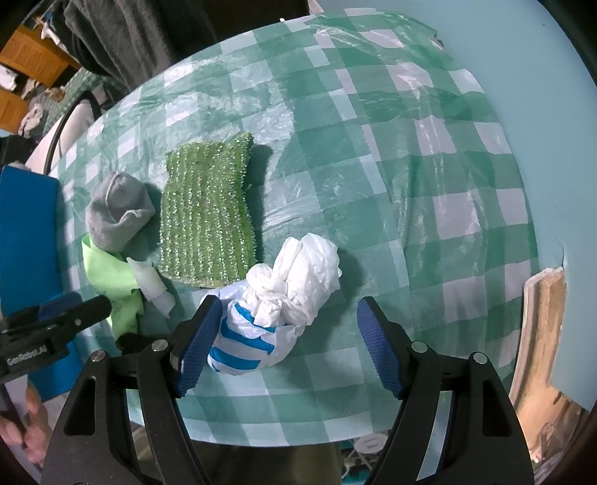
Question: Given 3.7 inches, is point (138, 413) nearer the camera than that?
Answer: No.

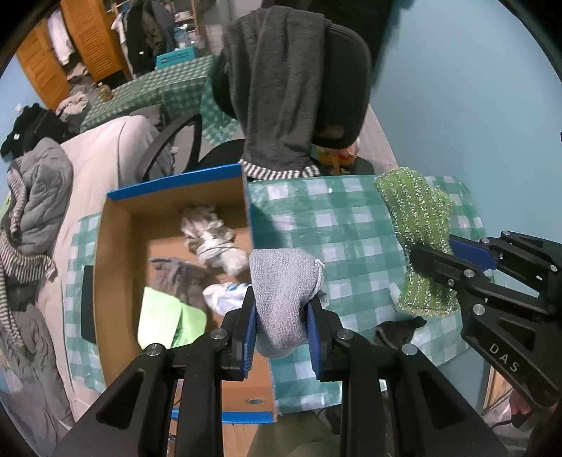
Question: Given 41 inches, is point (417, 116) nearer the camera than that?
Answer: Yes.

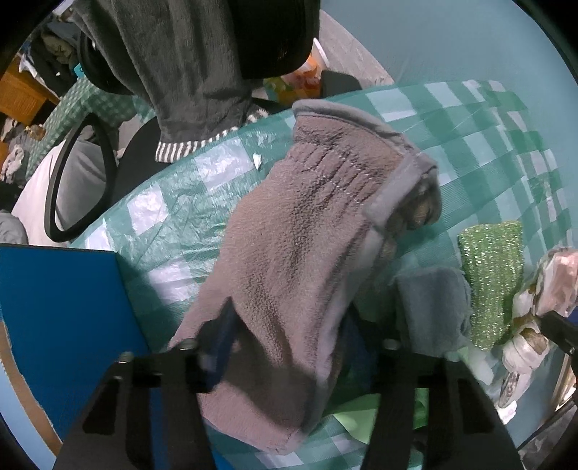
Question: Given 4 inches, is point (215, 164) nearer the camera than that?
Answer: No.

